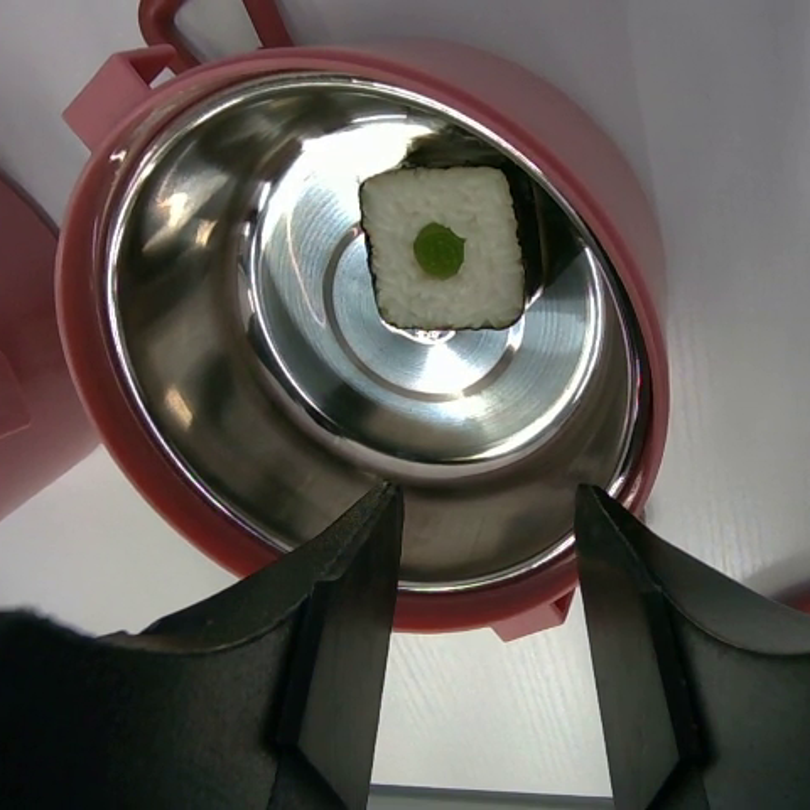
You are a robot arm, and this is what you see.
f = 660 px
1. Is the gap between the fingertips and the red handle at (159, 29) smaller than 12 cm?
No.
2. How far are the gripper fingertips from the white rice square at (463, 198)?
7.2 cm.
